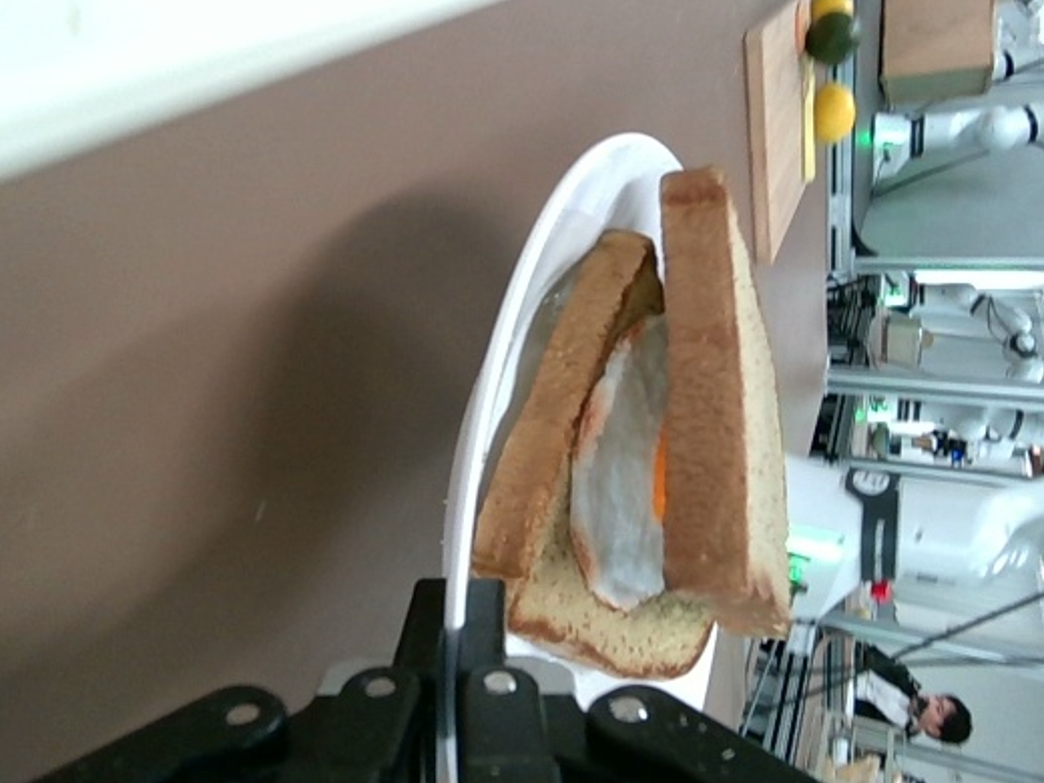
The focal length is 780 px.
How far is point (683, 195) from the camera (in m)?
0.213
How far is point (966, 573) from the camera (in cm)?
81.6
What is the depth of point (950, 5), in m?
2.594
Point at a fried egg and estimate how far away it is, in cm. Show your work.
Position in the image: (615, 484)
Endpoints: (617, 607), (620, 342)
Apparent span = sqrt((620 - 617)**2 + (607 - 342)**2) = 265 px
Actual span ~ 7.0 cm
Distance from the camera = focal length * actual span / apparent span = 780 * 7.0 / 265 = 20.6 cm
